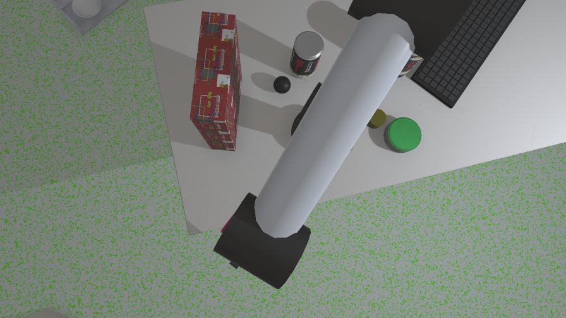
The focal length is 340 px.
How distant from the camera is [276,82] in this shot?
0.806 metres

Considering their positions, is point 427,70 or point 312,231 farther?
point 312,231

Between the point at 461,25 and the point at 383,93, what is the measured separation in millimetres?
721

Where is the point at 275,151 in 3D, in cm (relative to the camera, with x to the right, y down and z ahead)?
(-1.9, -1.8, 81.8)

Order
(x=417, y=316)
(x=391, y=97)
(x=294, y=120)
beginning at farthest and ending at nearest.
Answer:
(x=417, y=316)
(x=391, y=97)
(x=294, y=120)

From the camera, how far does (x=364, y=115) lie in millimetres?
349

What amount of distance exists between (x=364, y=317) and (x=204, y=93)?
4.885ft

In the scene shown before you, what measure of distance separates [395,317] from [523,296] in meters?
0.679

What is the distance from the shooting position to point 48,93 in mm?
1682

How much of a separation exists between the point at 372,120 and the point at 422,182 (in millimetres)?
1097

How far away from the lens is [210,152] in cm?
80.6

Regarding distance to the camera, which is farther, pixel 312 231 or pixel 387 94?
pixel 312 231

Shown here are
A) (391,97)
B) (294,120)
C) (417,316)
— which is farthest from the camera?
(417,316)

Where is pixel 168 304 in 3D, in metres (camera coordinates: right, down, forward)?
(-0.533, 0.681, 1.573)

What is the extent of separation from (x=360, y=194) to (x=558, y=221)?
1.082 metres

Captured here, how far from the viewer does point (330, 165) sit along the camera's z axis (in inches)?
14.41

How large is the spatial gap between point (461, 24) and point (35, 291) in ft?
6.498

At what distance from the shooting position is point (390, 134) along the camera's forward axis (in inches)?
31.96

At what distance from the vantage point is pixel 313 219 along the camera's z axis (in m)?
1.689

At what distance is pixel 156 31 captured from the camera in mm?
842

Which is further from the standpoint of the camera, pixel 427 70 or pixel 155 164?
pixel 155 164

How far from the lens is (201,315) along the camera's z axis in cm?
157.7

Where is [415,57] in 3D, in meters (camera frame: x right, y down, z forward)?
(0.299, -0.230, 0.757)
